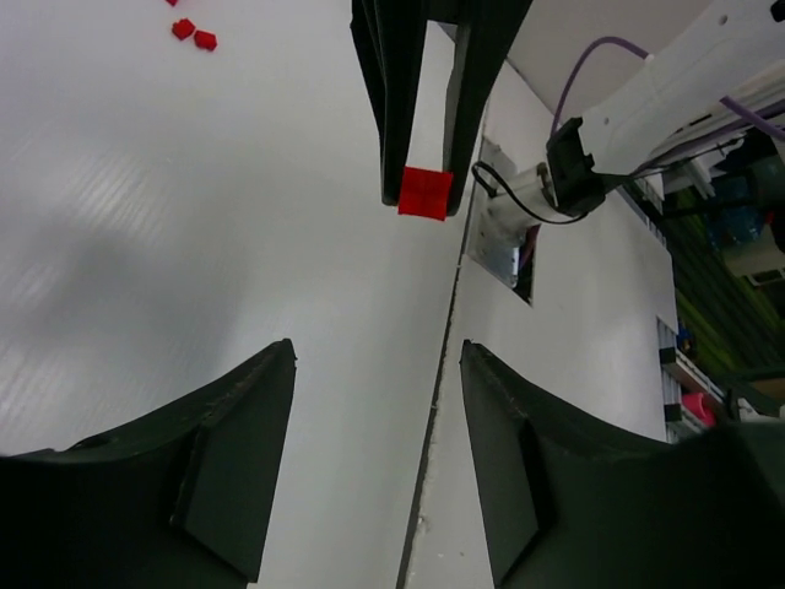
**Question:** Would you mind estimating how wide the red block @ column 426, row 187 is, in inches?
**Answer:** Best guess: 0.6 inches.

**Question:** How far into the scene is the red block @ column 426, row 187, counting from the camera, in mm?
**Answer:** The depth is 160 millimetres.

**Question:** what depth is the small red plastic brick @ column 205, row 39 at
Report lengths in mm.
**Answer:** 390 millimetres.

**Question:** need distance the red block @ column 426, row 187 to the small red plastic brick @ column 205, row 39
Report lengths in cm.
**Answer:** About 33.2 centimetres apart.

